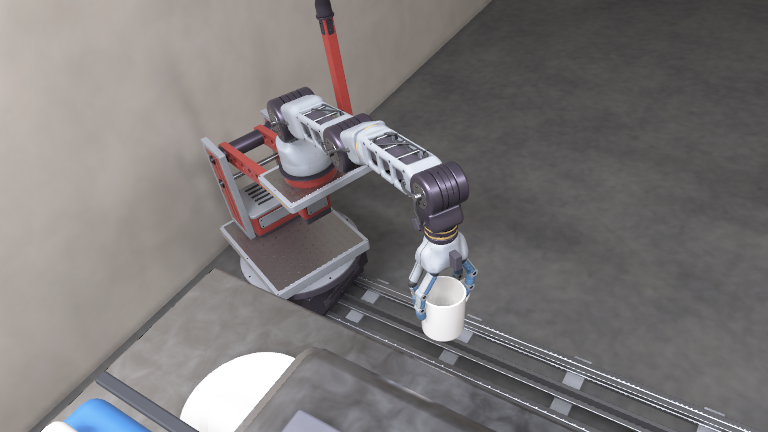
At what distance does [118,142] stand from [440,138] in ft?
5.290

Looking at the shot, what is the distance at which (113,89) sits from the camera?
2161 mm

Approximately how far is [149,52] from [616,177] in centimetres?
202.2

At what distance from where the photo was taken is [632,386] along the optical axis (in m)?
2.015

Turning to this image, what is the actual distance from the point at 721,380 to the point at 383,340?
112.7 cm

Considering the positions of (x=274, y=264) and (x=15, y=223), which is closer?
(x=15, y=223)

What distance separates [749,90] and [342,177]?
2.460m

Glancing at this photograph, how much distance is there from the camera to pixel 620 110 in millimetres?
3217

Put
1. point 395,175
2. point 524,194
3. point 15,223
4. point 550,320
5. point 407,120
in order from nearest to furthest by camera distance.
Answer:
point 395,175
point 15,223
point 550,320
point 524,194
point 407,120

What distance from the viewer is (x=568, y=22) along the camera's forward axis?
158.15 inches

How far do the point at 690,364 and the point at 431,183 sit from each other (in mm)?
1535

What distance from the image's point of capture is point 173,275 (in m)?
2.630

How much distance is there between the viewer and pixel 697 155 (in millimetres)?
2870

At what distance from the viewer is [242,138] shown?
230.3 centimetres

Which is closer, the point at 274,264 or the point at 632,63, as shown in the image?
the point at 274,264

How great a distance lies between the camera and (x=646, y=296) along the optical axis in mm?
2317

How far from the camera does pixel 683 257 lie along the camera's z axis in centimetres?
243.1

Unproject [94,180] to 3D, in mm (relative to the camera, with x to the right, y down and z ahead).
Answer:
(-1014, -124, 2197)

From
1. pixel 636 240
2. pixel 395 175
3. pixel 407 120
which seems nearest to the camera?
pixel 395 175

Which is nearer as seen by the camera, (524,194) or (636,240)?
(636,240)

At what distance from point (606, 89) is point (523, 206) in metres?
1.054

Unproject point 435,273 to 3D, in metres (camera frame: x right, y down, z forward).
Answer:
(0.091, 0.101, 1.106)

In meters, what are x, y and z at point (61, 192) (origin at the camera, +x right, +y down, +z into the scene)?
(-1.083, -0.079, 2.106)
